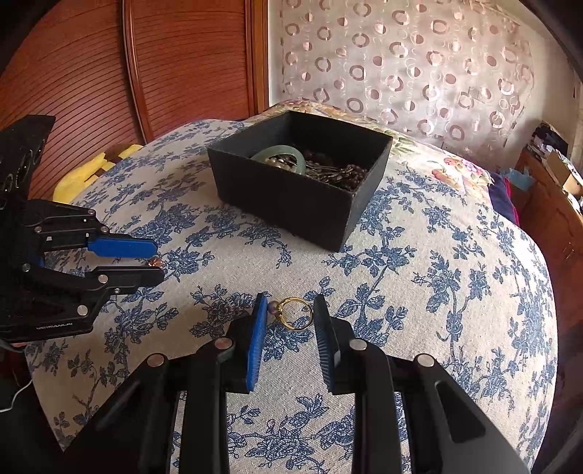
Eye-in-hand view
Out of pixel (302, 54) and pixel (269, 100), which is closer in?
pixel (302, 54)
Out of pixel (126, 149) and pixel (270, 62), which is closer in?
pixel (126, 149)
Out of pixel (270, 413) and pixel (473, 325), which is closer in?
pixel (270, 413)
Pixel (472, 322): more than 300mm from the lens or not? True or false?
false
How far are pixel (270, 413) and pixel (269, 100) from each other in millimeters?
2544
